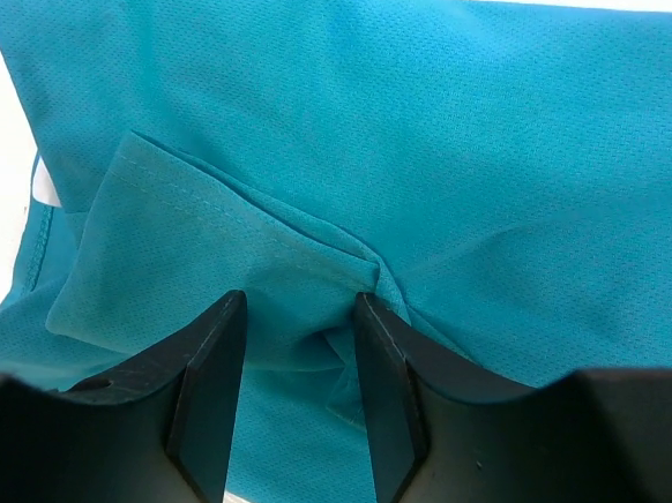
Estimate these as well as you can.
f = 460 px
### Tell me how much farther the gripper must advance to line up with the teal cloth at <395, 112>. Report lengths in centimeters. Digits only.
3.4

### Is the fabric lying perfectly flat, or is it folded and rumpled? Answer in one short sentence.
The fabric is folded and rumpled.

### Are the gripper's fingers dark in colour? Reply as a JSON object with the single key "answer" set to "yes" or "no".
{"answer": "yes"}

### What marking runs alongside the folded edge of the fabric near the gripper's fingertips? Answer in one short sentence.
A line of stitching runs alongside the edge.

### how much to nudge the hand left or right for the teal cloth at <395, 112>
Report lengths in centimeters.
right 3.1

